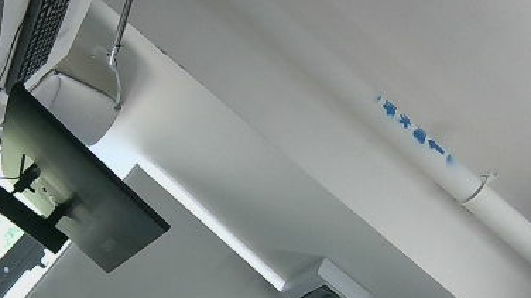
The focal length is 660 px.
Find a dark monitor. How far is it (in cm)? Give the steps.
Position in the image: (106, 219)
Opposite edges: (5, 123), (137, 250)
Span in the image = √((137 − 5)² + (250 − 123)²) = 183 px
True span ≈ 31.0 cm
Depth = focal length × true span ÷ span in the image = 660 × 31.0 ÷ 183 = 111.8 cm
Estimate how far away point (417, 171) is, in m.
2.548
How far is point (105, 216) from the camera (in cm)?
110.6
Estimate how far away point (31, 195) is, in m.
1.324
